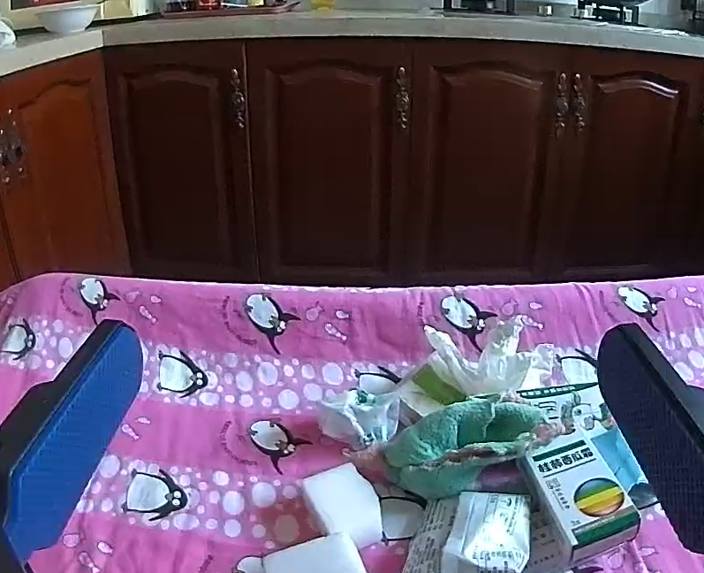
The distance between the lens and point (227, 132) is 130.7 cm.
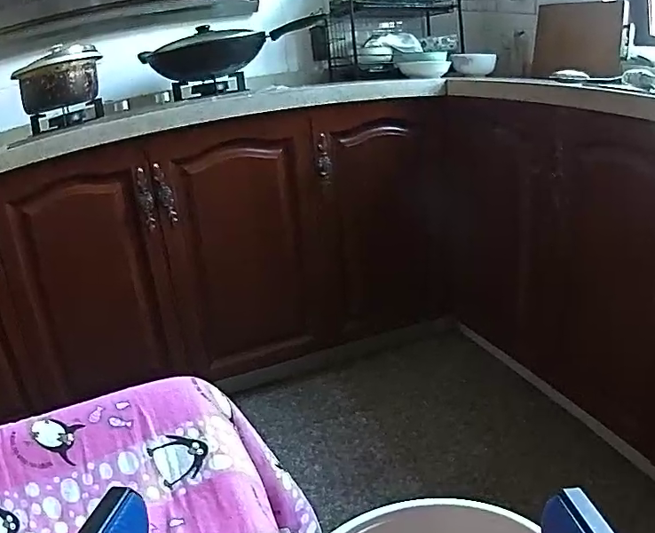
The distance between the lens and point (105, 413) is 47.9 cm.
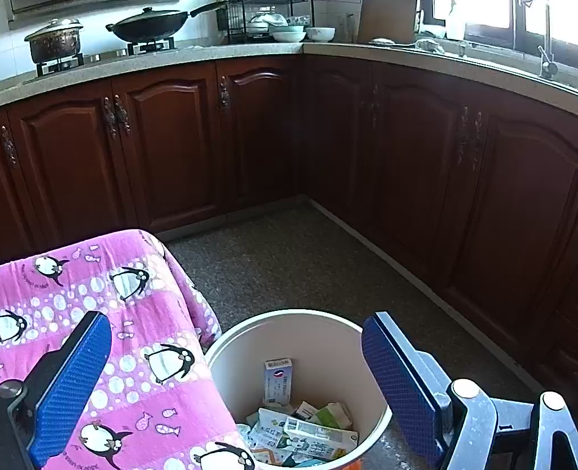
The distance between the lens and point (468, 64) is 73.4 cm.
